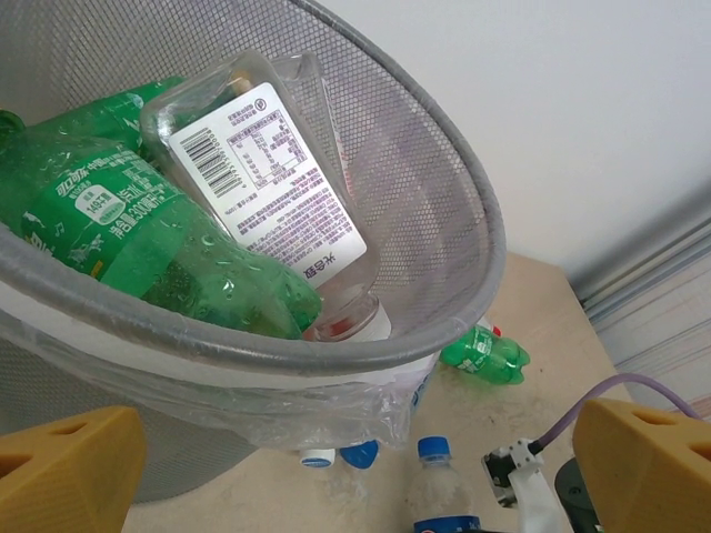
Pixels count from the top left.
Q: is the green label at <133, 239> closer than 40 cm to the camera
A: yes
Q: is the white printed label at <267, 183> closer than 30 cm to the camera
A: yes
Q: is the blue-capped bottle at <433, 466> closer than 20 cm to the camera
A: no
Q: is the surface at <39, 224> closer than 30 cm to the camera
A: yes
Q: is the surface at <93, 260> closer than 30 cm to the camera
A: yes
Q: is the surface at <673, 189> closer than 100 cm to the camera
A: yes
